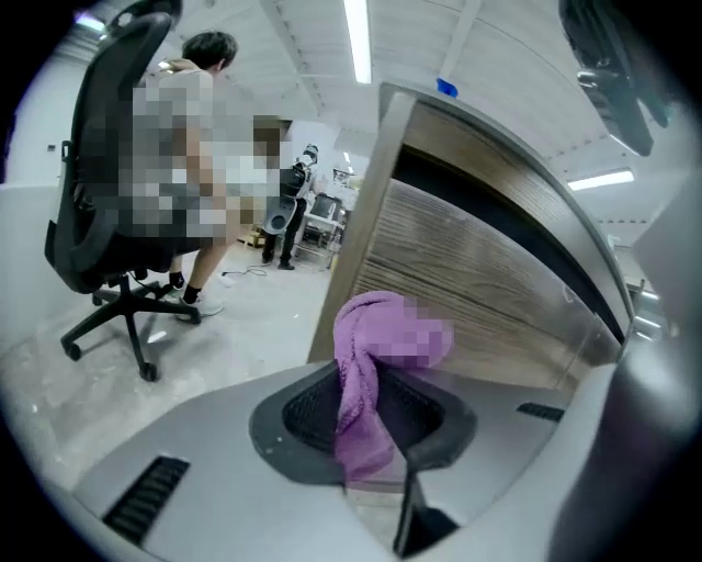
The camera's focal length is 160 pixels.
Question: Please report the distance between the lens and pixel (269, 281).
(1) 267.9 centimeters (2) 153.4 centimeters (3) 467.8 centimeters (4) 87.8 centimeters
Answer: (2)

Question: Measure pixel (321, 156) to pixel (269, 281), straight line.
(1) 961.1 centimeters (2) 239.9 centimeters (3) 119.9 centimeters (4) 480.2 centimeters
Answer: (2)

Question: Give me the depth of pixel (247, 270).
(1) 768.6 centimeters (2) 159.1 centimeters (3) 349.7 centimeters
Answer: (2)

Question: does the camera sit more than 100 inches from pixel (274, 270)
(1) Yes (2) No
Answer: (2)

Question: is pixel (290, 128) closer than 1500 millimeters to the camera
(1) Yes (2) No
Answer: (2)

